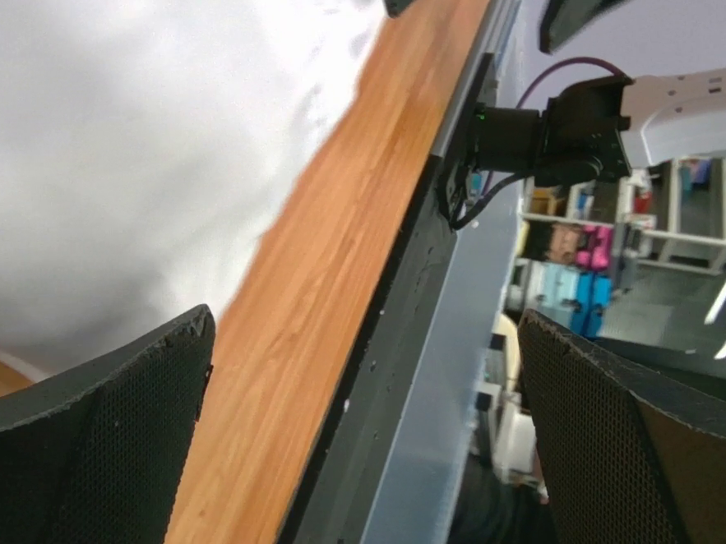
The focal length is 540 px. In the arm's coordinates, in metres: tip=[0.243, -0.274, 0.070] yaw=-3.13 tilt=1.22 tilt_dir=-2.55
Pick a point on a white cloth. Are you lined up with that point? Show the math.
White cloth: pixel (116, 150)
Going straight down, the gripper lands at: (162, 279)
Offset right in the picture: about -0.013 m
Offset up in the picture: about 0.044 m
Picture right, in the arm's axes = (cos(yaw), sin(yaw)) = (cos(-3.13), sin(-3.13)) = (-1.000, -0.012)
Picture up, in the arm's axes = (-sin(yaw), cos(yaw)) = (0.012, -1.000)
Move = offset right * picture right + offset up * picture up = -0.013 * (-1.000, -0.012) + 0.044 * (0.012, -1.000) = (0.014, -0.044) m
New position = tip + move = (0.243, -0.274) + (0.014, -0.044) = (0.257, -0.318) m
Distance to move = sqrt(0.014^2 + (-0.044)^2) = 0.046 m
Lined up (within 0.02 m)? 0.046 >= 0.02, so no
